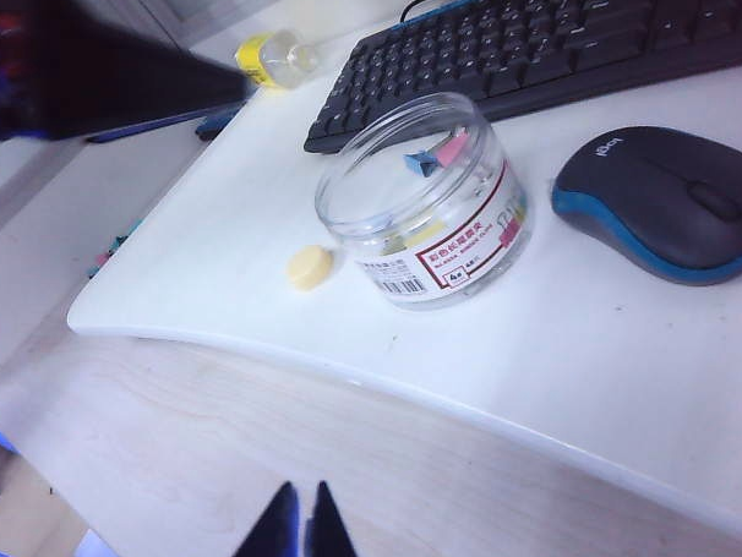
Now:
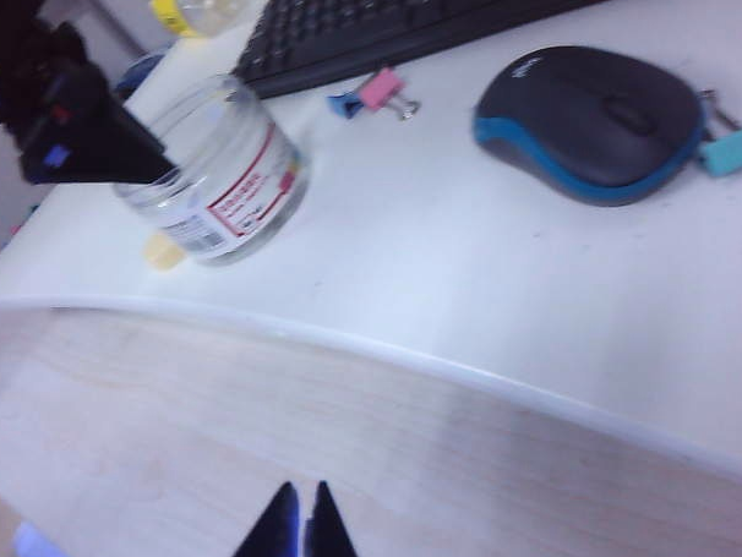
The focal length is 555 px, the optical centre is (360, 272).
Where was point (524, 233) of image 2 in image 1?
[603, 304]
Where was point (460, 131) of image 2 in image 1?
[539, 200]
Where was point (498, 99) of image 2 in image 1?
[579, 174]
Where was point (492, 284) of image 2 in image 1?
[570, 353]
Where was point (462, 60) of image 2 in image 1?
[539, 126]
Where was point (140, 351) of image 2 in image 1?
[214, 384]
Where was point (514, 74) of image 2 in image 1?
[596, 152]
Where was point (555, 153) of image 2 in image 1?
[636, 232]
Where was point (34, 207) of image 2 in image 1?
[122, 237]
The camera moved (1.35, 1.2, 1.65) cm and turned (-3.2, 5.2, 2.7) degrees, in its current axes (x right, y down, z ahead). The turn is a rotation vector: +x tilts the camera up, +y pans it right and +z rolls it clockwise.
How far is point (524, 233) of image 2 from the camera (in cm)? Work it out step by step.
Same point in image 1: (603, 304)
Lens distortion: small
Without the rotation = (603, 304) rotated by (3.2, -5.2, -2.7) degrees = (545, 262)
Shift in y = 262 - 233 = 29 px
Pixels from centre = 262 - 272 = -10 px
Depth = (focal length * move down - pixels from centre * move ahead) / shift = (555 * 1.2 - (-10) * 1.65) / 29 = (666 - (-16.5)) / 29 = 682.5 / 29 = 23.5 cm
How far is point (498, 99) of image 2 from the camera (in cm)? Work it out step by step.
Same point in image 1: (579, 174)
Lens distortion: small
Without the rotation = (579, 174) rotated by (3.2, -5.2, -2.7) degrees = (519, 136)
Shift in y = 136 - 99 = 37 px
Pixels from centre = 136 - 272 = -136 px
Depth = (focal length * move down - pixels from centre * move ahead) / shift = (555 * 1.2 - (-136) * 1.65) / 37 = (666 - (-224.4)) / 37 = 890.4 / 37 = 24.1 cm
